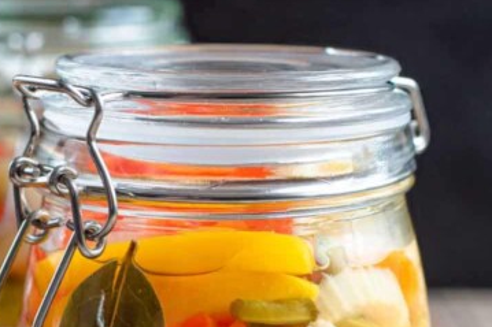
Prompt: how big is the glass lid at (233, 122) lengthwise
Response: 95mm

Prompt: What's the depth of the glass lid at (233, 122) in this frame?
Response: 516mm

